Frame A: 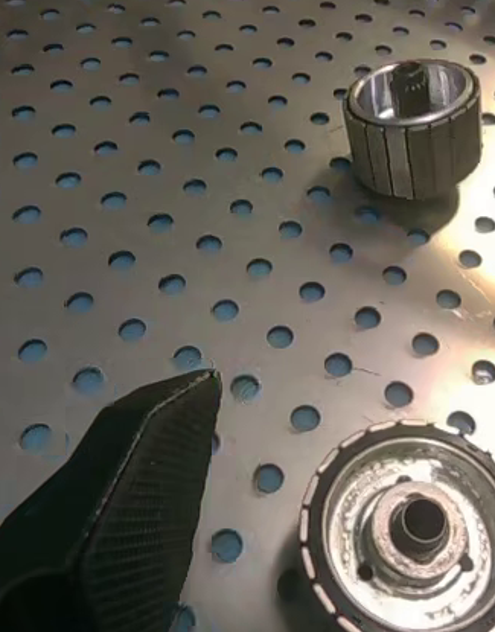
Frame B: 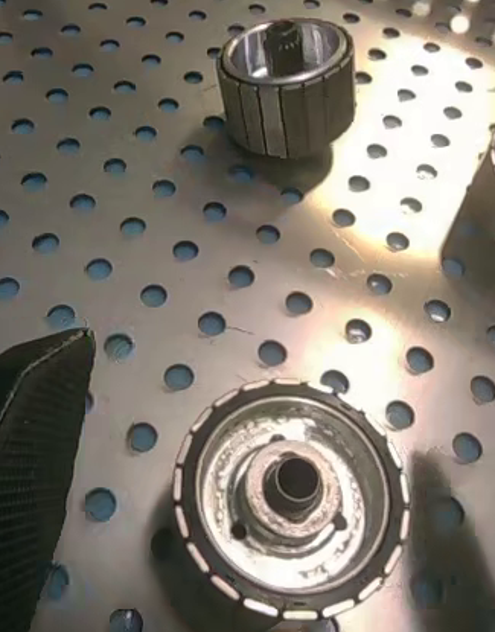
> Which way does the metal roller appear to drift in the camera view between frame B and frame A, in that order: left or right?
right
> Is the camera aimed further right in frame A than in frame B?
no
